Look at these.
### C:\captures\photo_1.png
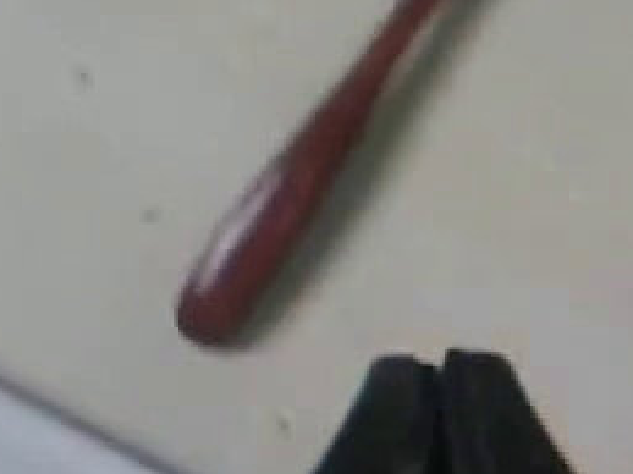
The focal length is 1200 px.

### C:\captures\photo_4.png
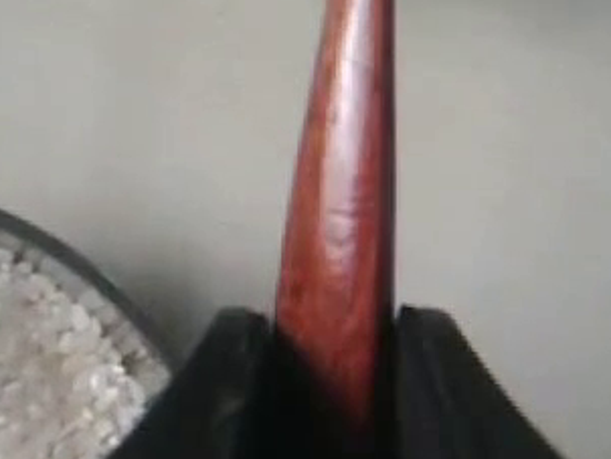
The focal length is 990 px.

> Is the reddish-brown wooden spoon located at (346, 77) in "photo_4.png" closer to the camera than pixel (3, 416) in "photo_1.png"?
yes
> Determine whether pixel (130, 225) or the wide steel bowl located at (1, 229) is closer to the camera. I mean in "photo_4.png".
the wide steel bowl located at (1, 229)
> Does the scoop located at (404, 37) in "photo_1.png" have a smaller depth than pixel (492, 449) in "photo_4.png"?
no
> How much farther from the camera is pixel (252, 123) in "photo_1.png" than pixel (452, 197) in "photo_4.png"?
5 cm
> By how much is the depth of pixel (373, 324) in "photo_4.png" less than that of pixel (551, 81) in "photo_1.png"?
19 cm
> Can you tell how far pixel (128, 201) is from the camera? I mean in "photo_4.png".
22 cm
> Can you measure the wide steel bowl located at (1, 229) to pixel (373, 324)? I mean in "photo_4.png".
7 cm
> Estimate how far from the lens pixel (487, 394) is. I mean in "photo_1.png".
11 cm
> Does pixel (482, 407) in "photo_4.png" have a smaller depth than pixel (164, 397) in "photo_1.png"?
yes
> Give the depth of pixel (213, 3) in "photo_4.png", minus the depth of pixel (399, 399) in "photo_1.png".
12 cm
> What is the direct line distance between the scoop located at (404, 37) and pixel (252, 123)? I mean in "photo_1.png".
4 cm
